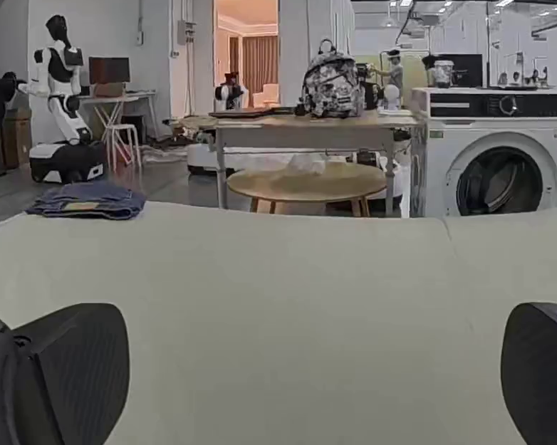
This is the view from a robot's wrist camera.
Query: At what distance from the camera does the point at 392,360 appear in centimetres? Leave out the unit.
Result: 46
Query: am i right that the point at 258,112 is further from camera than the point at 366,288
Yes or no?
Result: Yes
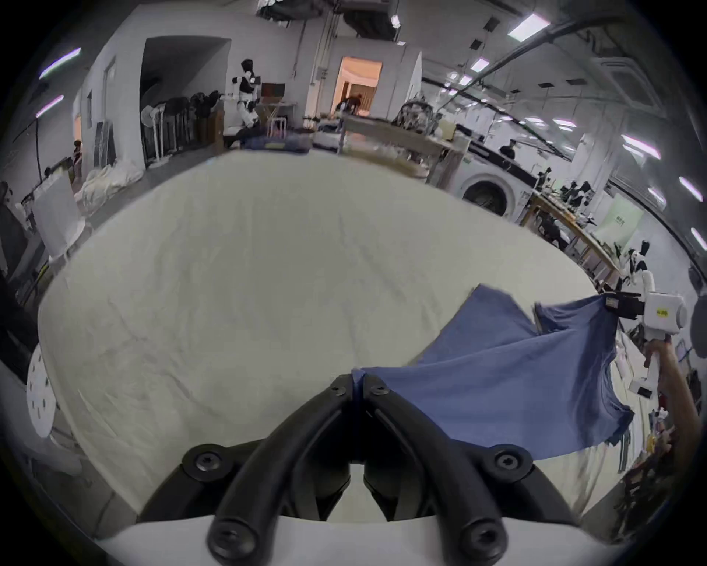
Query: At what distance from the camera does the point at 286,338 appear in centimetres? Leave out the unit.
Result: 23
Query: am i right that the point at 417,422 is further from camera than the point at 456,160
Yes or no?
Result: No
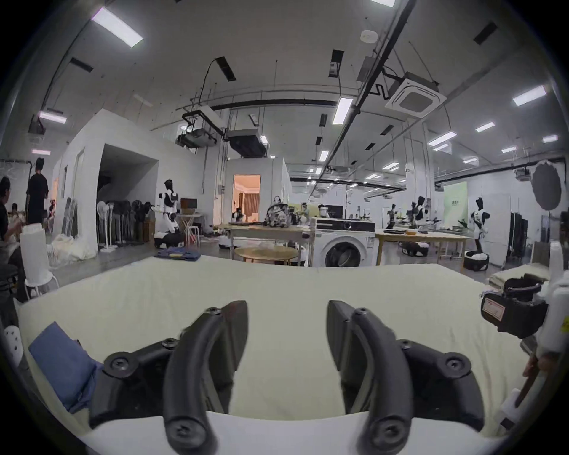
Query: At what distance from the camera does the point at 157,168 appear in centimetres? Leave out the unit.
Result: 377
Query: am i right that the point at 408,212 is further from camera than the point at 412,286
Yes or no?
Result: Yes
